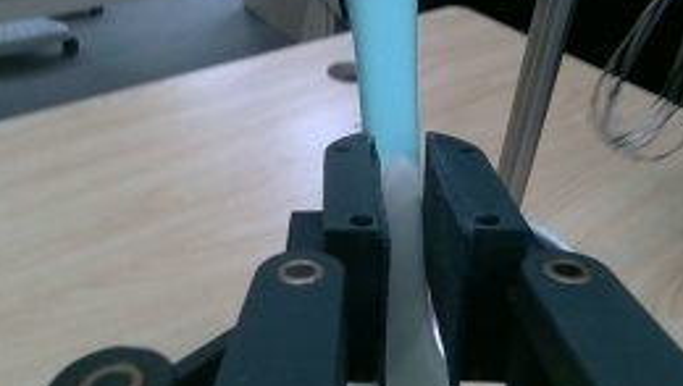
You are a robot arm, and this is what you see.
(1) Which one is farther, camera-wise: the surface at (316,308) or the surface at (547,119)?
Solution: surface at (547,119)
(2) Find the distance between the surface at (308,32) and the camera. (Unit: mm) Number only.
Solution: 1907
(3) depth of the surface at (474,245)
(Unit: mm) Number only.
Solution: 75
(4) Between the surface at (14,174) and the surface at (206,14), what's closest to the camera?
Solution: surface at (14,174)
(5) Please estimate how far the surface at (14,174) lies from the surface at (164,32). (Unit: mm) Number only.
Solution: 1698
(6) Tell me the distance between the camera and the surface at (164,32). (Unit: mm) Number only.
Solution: 2015
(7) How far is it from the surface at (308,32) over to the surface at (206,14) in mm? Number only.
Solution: 498
